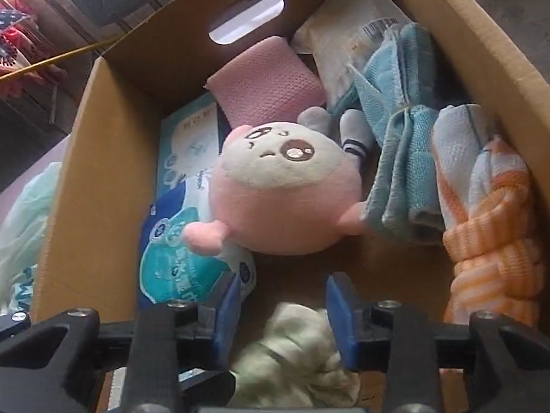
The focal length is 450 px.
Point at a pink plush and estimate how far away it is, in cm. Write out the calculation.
Location: (286, 191)
Opposite edges: (209, 188), (361, 188)
Size in pixels = 361 - 209 = 152 px
Real size ≈ 8.9 cm
Distance from the camera = focal length · real size / size in pixels = 450 · 8.9 / 152 = 26.3 cm
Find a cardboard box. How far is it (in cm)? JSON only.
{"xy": [92, 265], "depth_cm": 28.7}
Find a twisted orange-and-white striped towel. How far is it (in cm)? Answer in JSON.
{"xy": [480, 178], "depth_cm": 16.9}
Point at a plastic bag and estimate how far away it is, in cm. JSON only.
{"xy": [11, 265], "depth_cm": 31.8}
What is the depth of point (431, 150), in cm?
20.7
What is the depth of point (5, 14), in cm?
91.0
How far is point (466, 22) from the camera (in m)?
0.162
